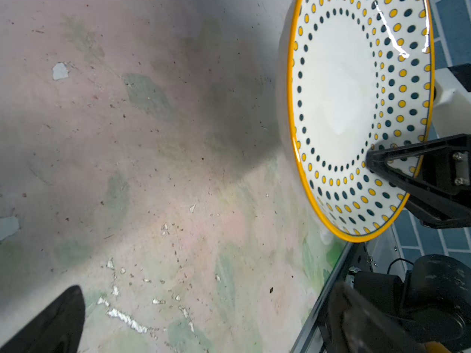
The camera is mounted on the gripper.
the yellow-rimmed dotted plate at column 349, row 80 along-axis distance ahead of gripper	15.7 cm.
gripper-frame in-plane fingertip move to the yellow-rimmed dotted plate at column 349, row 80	12.5 cm to the right, then 3.6 cm up.
